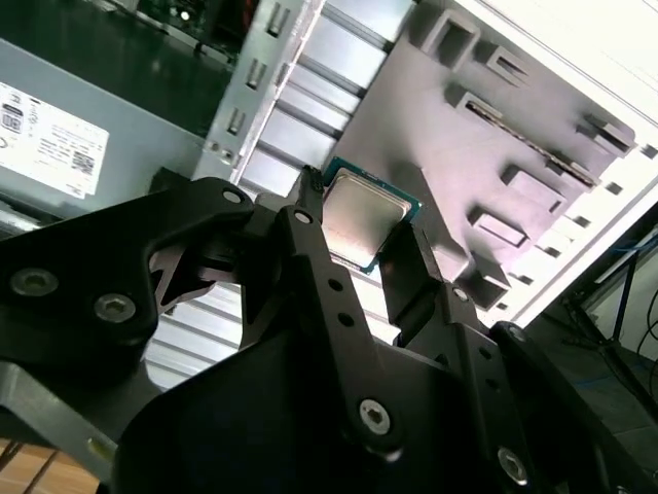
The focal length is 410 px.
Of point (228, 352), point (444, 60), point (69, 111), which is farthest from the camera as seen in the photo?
point (228, 352)

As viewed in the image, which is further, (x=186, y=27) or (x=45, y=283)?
(x=186, y=27)

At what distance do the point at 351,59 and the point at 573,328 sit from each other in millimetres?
1426

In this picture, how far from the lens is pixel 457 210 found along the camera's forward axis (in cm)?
38.0

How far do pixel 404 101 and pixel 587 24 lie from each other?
0.470 feet

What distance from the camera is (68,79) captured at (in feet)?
0.59

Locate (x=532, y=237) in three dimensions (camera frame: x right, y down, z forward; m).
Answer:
(0.199, -0.006, 0.394)

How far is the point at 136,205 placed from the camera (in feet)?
0.30

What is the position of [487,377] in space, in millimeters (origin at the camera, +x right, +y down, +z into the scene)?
(35, 29, 88)

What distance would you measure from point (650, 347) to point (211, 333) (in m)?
1.66

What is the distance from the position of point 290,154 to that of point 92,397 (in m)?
0.32

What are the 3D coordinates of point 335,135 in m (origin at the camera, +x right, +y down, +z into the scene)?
(0.007, -0.093, 0.352)

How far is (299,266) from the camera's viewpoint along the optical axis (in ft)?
0.30

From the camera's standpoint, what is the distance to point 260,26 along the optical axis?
155mm

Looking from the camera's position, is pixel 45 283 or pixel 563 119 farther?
pixel 563 119

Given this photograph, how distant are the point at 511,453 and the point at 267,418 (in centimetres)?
4.4

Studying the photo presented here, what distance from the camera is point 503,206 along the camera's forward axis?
14.82 inches

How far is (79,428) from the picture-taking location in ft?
0.20

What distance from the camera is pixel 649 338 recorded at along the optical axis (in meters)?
1.44

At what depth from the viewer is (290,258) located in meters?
0.10

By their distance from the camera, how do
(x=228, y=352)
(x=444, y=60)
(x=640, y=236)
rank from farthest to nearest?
(x=640, y=236), (x=228, y=352), (x=444, y=60)

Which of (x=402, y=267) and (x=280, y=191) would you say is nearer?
(x=402, y=267)
